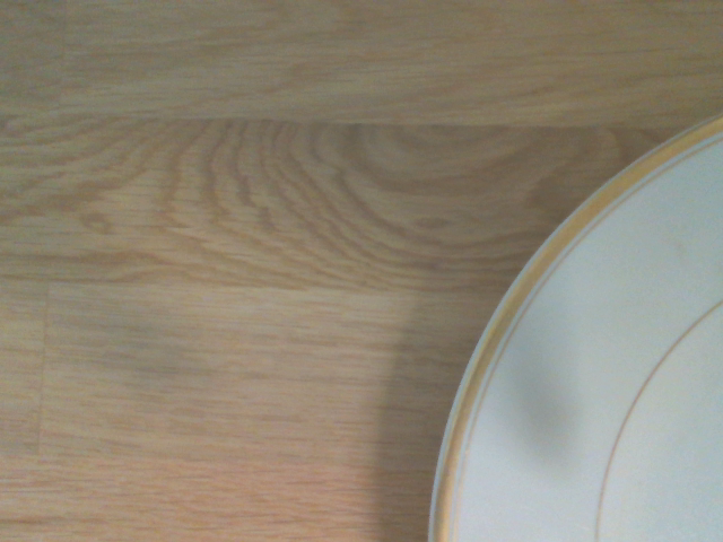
Between the surface at (228, 138) and the surface at (98, 191), the distance is 4.2 cm.
Between the surface at (188, 60) and the surface at (52, 223), the distance is 6.4 cm.
Between the surface at (249, 134) and the surface at (322, 447), the distance is 9.7 cm.
In camera coordinates, the surface at (98, 191) has a depth of 20.9 cm.
